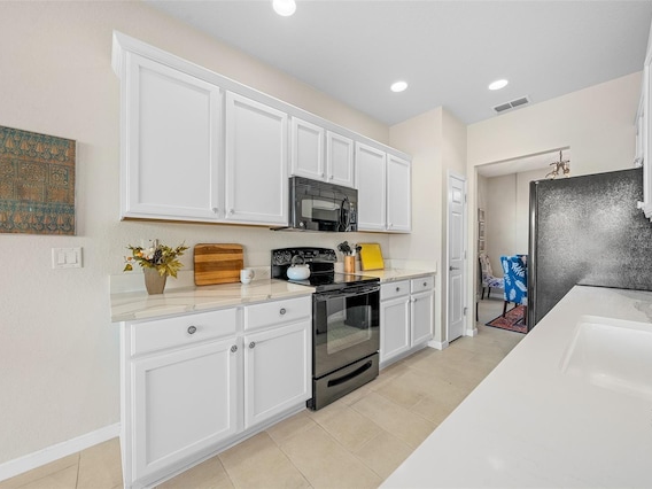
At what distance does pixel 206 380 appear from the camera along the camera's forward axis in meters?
1.46

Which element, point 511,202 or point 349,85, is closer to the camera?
point 349,85

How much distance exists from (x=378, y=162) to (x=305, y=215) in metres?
1.25

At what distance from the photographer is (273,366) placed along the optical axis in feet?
5.75

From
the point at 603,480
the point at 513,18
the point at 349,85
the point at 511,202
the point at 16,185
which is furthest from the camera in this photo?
the point at 511,202

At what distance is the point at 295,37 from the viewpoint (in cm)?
210

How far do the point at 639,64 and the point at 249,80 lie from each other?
11.0 ft

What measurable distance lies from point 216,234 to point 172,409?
1.18 m

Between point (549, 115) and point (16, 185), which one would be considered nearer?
point (16, 185)

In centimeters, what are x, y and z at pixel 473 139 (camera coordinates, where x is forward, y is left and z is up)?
(366, -189, 135)

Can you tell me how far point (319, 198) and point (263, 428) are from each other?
5.70ft

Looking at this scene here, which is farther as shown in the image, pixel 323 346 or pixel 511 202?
pixel 511 202

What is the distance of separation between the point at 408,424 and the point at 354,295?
3.06 feet

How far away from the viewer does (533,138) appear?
126 inches

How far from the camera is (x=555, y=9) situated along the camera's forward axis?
1901 mm

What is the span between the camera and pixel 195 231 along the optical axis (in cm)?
201

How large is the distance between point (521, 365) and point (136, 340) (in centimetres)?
149

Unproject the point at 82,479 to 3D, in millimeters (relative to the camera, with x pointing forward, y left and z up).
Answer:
(1385, 1272, -1221)

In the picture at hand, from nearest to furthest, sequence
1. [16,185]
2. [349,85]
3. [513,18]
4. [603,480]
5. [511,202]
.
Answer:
[603,480] → [16,185] → [513,18] → [349,85] → [511,202]

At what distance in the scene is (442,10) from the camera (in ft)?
6.18

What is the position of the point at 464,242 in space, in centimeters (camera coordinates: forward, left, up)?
(364, -176, 2)

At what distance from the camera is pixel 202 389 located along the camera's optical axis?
57.3 inches

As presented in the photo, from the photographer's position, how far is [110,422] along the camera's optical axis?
1.67 meters
